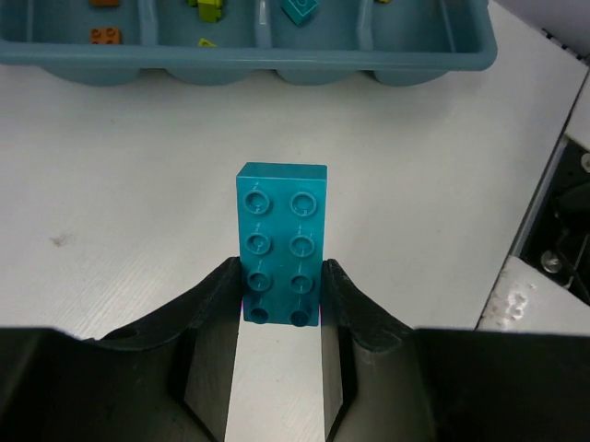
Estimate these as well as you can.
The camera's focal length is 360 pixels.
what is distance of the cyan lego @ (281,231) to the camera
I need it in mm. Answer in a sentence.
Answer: Measured from the camera, the cyan lego @ (281,231) is 126 mm away.
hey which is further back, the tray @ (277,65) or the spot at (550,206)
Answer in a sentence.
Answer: As for the tray @ (277,65) and the spot at (550,206), the farther away is the spot at (550,206).
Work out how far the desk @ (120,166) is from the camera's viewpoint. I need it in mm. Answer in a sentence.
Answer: The estimated depth of the desk @ (120,166) from the camera is 389 mm.
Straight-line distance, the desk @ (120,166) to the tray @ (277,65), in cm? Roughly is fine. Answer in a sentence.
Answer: distance from the desk @ (120,166) to the tray @ (277,65) is roughly 20 cm
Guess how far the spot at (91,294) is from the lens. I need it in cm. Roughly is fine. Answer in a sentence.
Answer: The spot at (91,294) lies at roughly 36 cm from the camera.
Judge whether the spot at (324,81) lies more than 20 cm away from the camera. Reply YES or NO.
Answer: YES
